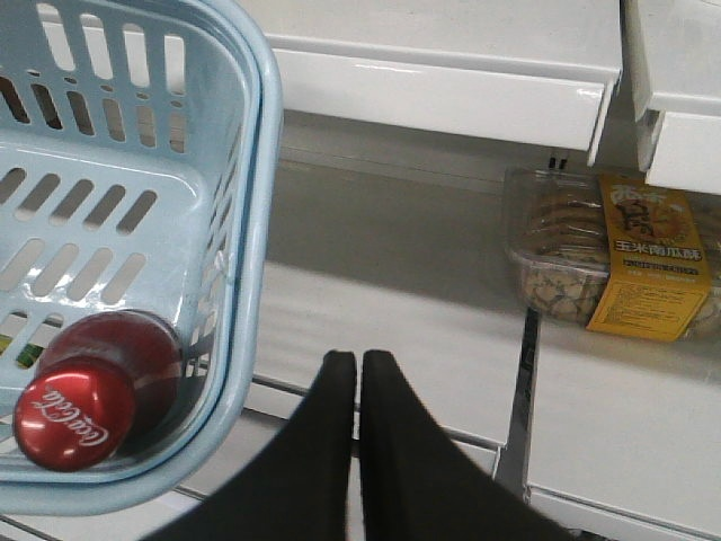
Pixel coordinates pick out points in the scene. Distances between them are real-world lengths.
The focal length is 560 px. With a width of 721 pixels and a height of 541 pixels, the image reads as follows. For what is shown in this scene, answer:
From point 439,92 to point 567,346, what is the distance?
0.317m

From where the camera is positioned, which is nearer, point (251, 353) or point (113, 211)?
point (251, 353)

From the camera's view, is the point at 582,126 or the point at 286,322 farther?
the point at 286,322

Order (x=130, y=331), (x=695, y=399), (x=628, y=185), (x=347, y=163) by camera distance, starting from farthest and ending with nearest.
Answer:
1. (x=347, y=163)
2. (x=628, y=185)
3. (x=695, y=399)
4. (x=130, y=331)

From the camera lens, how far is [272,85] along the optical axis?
7.94 inches

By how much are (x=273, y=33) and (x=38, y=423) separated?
211 millimetres

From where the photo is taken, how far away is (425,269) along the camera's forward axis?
0.583 metres

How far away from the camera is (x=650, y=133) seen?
8.80 inches

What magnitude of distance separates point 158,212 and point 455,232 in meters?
0.379

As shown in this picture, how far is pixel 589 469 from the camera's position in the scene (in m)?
0.409

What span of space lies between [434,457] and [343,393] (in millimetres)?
23

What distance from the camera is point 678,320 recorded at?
463 millimetres

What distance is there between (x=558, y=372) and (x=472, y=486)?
0.437 meters

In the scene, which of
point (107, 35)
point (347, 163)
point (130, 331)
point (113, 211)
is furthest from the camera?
point (347, 163)

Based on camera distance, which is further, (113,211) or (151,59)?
(113,211)

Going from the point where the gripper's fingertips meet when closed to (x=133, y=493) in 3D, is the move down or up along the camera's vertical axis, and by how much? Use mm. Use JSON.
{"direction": "down", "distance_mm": 36}

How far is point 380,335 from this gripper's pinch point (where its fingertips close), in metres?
0.399

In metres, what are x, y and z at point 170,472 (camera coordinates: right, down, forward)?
(-0.054, 0.062, 0.160)

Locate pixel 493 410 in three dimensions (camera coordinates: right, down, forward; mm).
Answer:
(107, 126, 451)

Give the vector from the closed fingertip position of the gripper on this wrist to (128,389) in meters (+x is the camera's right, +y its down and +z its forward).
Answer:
(-0.065, 0.008, 0.038)

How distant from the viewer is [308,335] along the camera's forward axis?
521mm

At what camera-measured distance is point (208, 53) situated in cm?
24.9

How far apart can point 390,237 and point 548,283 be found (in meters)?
0.197

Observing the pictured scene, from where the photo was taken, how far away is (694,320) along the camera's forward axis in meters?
0.461

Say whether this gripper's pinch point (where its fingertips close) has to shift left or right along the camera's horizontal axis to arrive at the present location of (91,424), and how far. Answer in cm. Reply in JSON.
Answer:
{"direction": "left", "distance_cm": 7.1}

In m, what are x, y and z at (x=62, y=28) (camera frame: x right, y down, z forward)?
(-0.150, -0.114, 0.284)

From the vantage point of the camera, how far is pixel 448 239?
0.620 meters
